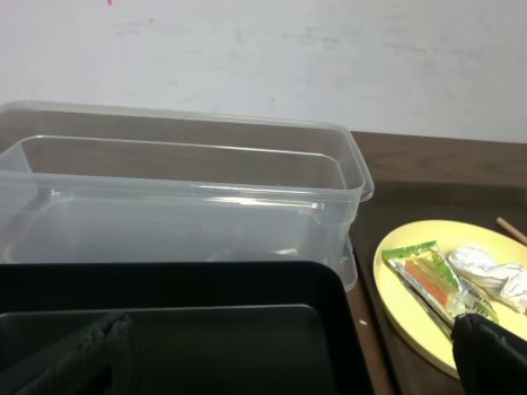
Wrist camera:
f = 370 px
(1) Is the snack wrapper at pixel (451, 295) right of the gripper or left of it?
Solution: right
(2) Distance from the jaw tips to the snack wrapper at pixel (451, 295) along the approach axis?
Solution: 7.0 in
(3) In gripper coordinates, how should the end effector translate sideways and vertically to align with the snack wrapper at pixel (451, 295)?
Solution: 5.3 in to the right, then 5.4 in down
